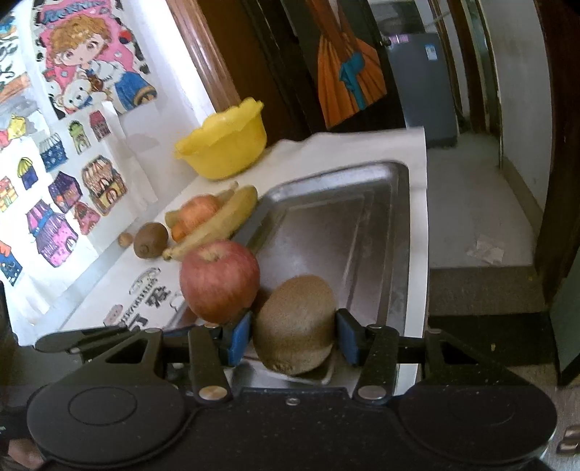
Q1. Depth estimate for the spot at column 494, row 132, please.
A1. Around 62.1 in.

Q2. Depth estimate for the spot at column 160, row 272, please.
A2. Around 13.5 in.

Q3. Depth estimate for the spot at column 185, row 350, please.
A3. Around 3.4 in.

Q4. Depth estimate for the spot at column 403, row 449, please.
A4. Around 1.5 in.

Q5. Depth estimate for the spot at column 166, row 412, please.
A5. Around 1.8 in.

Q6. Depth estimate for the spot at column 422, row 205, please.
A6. Around 9.6 in.

